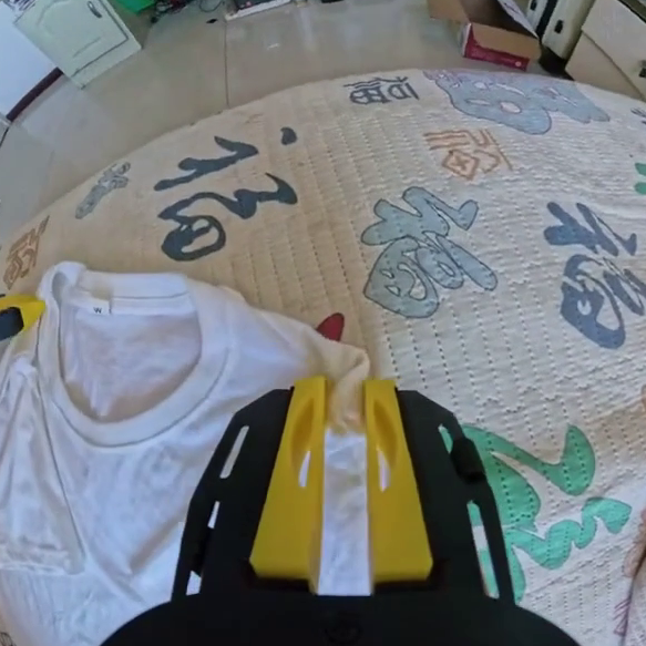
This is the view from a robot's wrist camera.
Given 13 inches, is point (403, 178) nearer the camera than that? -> Yes.
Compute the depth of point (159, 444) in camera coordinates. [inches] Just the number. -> 6.9
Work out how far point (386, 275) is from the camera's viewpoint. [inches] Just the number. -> 7.0
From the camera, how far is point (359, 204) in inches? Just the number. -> 7.5
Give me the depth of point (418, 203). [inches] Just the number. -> 7.3
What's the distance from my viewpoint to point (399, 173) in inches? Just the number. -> 7.6
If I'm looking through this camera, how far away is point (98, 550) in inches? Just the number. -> 6.4
